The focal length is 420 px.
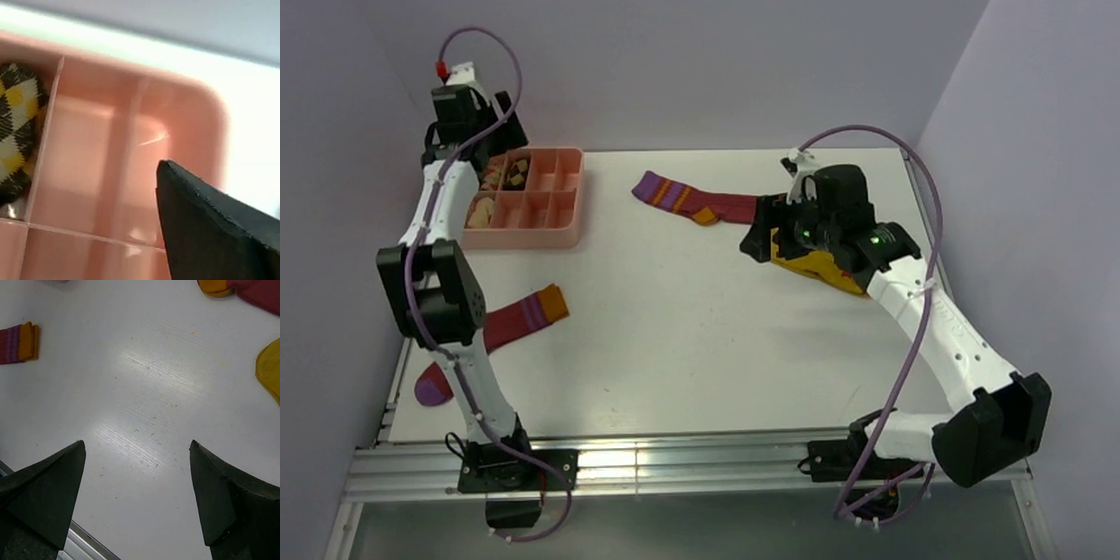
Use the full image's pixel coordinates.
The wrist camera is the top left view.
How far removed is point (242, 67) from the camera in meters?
0.432

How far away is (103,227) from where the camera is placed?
34.8 cm

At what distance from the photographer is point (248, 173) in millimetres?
415

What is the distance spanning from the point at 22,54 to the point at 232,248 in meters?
0.241

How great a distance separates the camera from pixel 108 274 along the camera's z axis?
0.342 metres

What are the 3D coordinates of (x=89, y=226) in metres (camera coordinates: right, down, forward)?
(-0.042, 0.071, 0.348)

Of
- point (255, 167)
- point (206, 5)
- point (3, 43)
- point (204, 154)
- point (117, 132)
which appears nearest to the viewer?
point (3, 43)

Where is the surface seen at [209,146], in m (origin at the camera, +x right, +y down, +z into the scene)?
(0.048, 0.004, 0.313)

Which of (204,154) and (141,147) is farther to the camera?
(141,147)

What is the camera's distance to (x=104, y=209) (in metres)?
0.350

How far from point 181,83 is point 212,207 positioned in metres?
0.227

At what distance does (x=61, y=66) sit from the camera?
0.983 ft

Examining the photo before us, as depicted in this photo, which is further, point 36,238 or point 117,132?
point 117,132

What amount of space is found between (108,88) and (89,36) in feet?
0.240

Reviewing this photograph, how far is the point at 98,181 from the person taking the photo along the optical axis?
355 mm

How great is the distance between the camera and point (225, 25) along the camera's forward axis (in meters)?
0.367

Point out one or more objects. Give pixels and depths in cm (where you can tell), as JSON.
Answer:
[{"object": "tray", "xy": [46, 167]}, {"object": "brown-and-tan check sock", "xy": [1, 132], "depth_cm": 27.6}]

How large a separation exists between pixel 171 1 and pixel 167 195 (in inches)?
9.36
